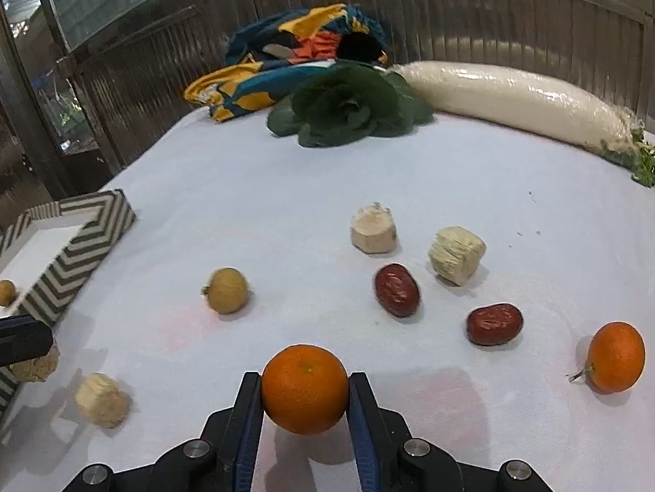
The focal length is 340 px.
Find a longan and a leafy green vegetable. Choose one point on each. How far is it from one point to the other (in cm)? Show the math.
Longan: at (226, 289), depth ≈ 17.9 cm
Leafy green vegetable: at (344, 112), depth ≈ 32.1 cm
Difference in the image plane ≈ 21.1 cm
Depth difference = 32.1 - 17.9 = 14.2 cm
Distance = √(difference in the image plane² + depth difference²) = √(21.1² + 14.2²) = 25.4 cm
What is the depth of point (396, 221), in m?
0.22
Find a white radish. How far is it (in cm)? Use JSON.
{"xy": [516, 103], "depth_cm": 26.0}
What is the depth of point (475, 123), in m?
0.30
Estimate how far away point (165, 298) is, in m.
0.21
